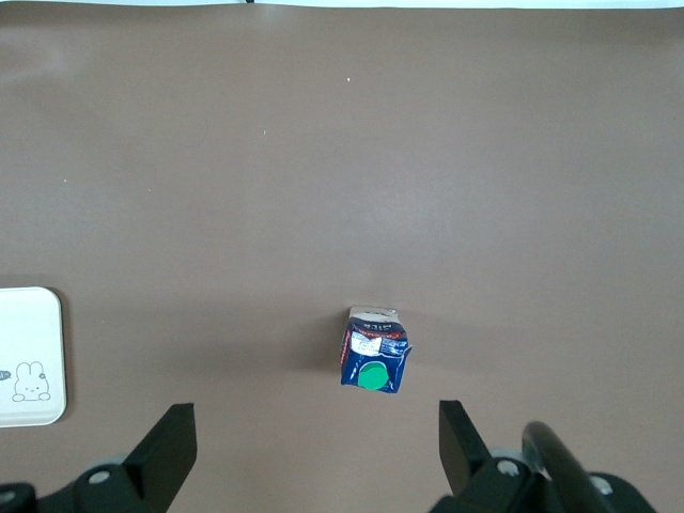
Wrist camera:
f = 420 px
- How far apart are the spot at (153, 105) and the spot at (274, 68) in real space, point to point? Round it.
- 8 in
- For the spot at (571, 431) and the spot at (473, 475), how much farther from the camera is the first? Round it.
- 22 in
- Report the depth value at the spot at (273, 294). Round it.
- 26 in
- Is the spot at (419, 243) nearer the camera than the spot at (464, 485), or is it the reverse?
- The spot at (464, 485)
